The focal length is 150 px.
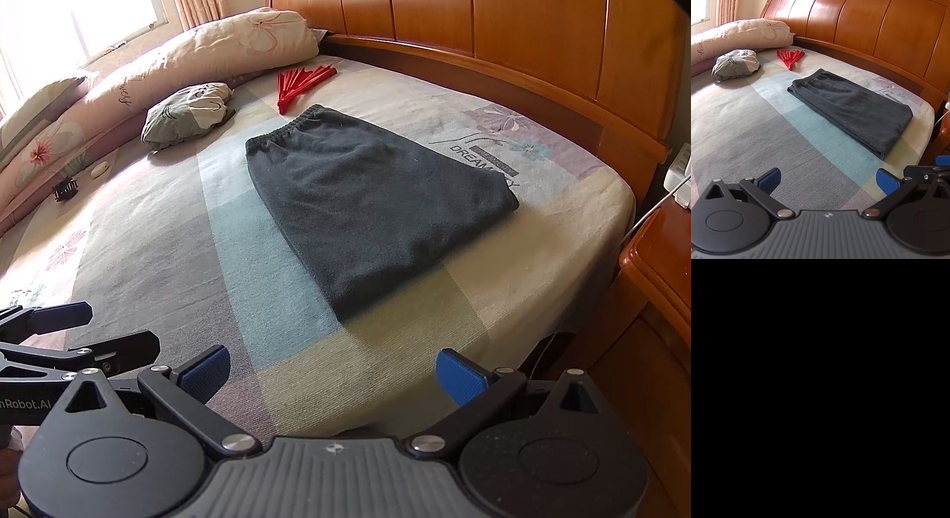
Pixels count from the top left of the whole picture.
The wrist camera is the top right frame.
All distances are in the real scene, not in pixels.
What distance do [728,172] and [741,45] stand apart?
0.713m

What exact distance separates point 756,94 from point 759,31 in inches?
21.90

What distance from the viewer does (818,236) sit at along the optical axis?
4.6 cm

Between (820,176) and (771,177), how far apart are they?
13.0 centimetres

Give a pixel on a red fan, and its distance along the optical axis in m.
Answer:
(790, 56), 0.645 m

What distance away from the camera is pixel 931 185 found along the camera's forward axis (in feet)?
0.237

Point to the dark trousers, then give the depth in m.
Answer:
(850, 108), 0.343 m

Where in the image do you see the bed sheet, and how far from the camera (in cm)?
(736, 127), 29.9 cm

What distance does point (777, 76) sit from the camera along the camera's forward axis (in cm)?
50.7

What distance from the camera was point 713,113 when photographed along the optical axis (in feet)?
1.090

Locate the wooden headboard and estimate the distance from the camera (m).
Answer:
(890, 33), 0.501 m

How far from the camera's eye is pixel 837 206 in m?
0.201

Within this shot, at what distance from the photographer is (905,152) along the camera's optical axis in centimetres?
28.7

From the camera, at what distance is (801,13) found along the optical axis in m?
0.812

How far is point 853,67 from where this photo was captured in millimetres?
648

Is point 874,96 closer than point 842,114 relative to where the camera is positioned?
No

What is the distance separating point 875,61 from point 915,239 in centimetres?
68.8

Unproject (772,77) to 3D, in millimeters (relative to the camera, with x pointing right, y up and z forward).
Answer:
(-177, 188, 499)

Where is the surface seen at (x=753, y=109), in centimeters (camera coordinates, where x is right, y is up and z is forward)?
(-17.3, 5.3, 35.3)

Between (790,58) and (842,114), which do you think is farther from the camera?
(790,58)

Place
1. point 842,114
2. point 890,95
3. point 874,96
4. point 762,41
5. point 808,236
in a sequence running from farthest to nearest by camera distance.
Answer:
1. point 762,41
2. point 890,95
3. point 874,96
4. point 842,114
5. point 808,236
